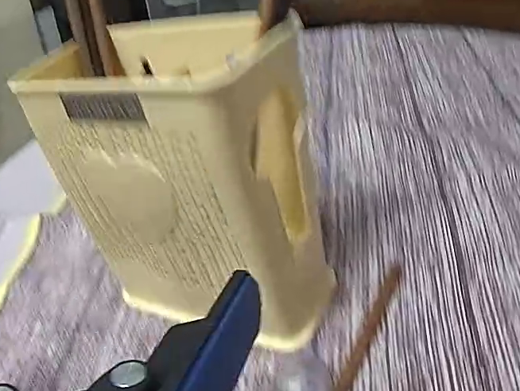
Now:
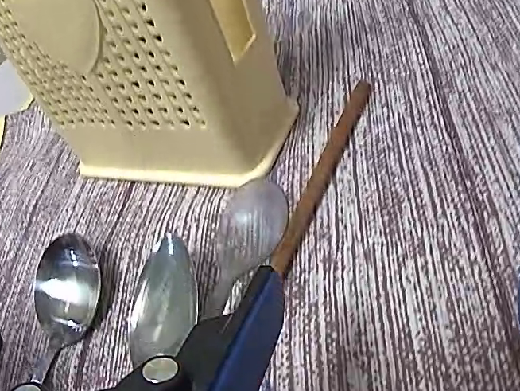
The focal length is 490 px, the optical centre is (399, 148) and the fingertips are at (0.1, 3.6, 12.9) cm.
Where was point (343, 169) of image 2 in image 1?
[377, 348]
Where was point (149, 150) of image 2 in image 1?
[198, 302]
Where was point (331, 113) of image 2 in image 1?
[366, 290]
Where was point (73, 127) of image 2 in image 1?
[125, 265]
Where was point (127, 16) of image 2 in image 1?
[203, 211]
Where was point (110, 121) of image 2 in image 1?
[168, 278]
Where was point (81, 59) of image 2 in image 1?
[151, 232]
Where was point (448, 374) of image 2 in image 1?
out of view
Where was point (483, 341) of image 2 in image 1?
out of view
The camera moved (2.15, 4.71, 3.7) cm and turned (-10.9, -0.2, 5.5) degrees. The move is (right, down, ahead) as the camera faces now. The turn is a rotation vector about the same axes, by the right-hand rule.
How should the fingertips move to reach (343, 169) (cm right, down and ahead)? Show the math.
In image 1: (377, 348)
Lens distortion: too large to triangulate
Estimated depth ≈ 21.4 cm
Right of the camera = (x - centre x) · depth / focal length = (343 - 399) · 21.4 / 490 = -2.4 cm
Down from the camera = (y - centre y) · depth / focal length = (169 - 148) · 21.4 / 490 = 0.9 cm
From the fingertips = (right, down, depth) - fingertips = (-2.4, 0.9, 21.4) - (0.1, 3.6, 12.9) = (-2.5, -2.7, 8.5) cm
Would the fingertips close on that exact spot? no
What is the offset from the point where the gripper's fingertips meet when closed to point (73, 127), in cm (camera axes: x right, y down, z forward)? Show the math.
In image 1: (125, 265)
Lens distortion: too large to triangulate
Estimated depth ≈ 21.7 cm
Right of the camera ≈ -17.2 cm
Down from the camera ≈ -1.1 cm
From the fingertips = (right, down, depth) - fingertips = (-17.2, -1.1, 21.7) - (0.1, 3.6, 12.9) = (-17.3, -4.7, 8.8) cm
Would the fingertips close on that exact spot? no
